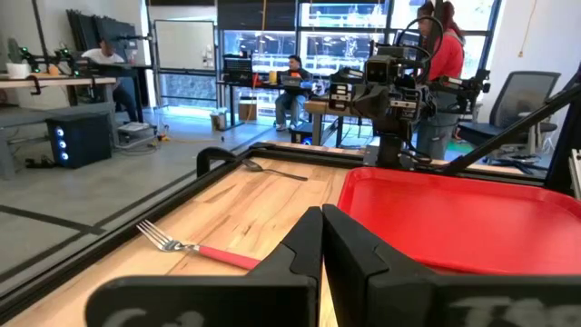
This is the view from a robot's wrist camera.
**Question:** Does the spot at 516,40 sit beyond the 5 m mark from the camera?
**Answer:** no

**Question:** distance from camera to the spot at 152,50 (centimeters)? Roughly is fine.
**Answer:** Roughly 449 cm.

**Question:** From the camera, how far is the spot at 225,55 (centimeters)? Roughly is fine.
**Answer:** Roughly 420 cm.

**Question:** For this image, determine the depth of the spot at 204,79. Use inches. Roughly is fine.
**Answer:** The depth is 185 in.

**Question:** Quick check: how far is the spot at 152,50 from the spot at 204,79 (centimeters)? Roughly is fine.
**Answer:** Roughly 86 cm in a straight line.

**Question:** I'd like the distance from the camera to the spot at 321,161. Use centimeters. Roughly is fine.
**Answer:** Somewhere near 78 cm.

